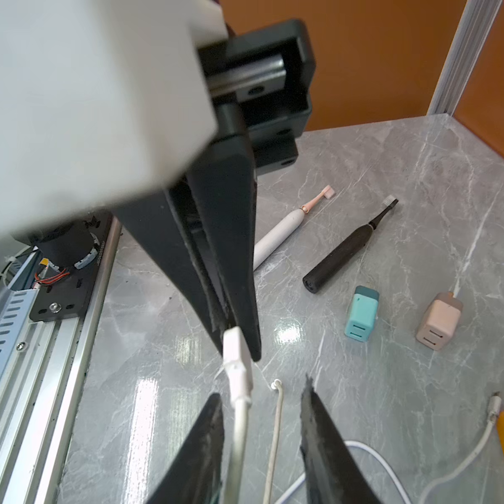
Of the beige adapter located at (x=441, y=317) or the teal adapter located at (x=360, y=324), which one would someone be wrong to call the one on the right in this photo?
The teal adapter.
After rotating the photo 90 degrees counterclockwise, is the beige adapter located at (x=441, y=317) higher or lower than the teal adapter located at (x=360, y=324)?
Higher.
